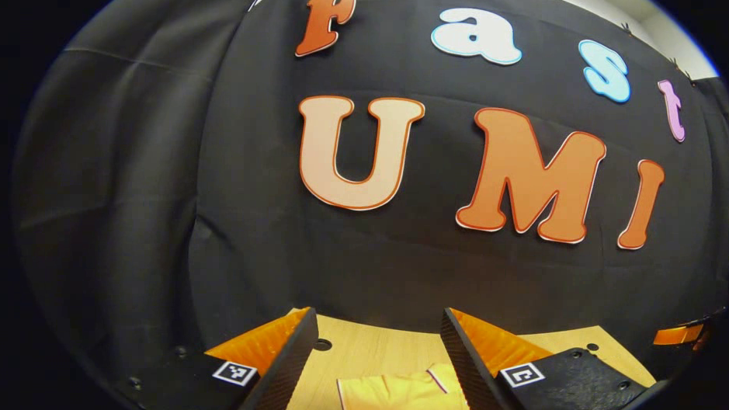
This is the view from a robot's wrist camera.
Point [588, 196] is at a depth of 16.3 inches.
From the viewpoint of this photo, point [487, 72] is 18.1 inches away.
Point [474, 236] lies at a distance from point [588, 196] of about 12.7 inches.
A straight line from point [317, 260] to point [487, 72] would be 28.8 inches long.
The camera depth at point [355, 293] is 27.0 inches.
The straight-line distance between point [543, 332] and point [355, 293] is 26.7 inches.
From where the picture was taken, point [317, 260] is about 27.6 inches away.
Point [418, 350] lies at roughly 22.5 inches from the camera.
